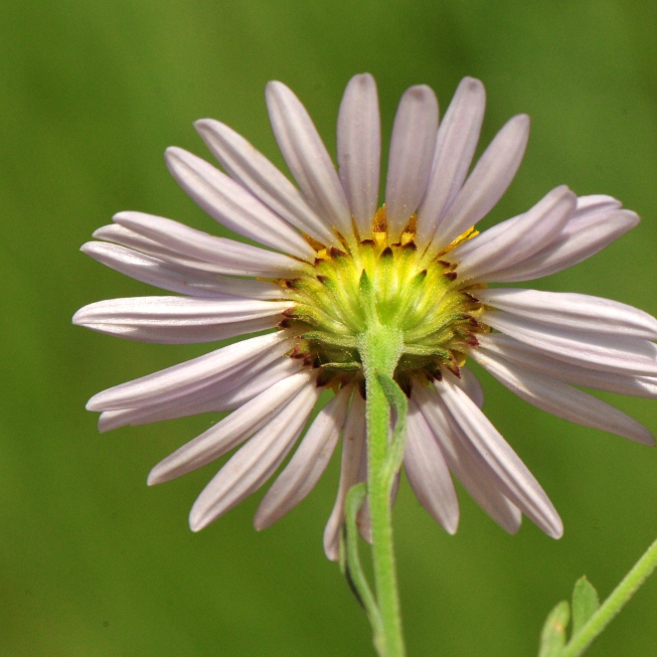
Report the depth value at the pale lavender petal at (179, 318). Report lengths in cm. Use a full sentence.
In this image, the depth of the pale lavender petal at (179, 318) is roughly 8.2 cm.
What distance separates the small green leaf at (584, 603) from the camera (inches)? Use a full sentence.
The estimated depth of the small green leaf at (584, 603) from the camera is 2.9 in.
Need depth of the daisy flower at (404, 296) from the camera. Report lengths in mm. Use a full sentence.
From where the picture was taken, the daisy flower at (404, 296) is about 82 mm away.
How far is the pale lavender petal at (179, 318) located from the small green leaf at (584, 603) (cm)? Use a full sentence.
The distance of the pale lavender petal at (179, 318) from the small green leaf at (584, 603) is about 3.1 cm.
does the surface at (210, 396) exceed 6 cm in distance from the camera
Yes
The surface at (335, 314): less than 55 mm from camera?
No
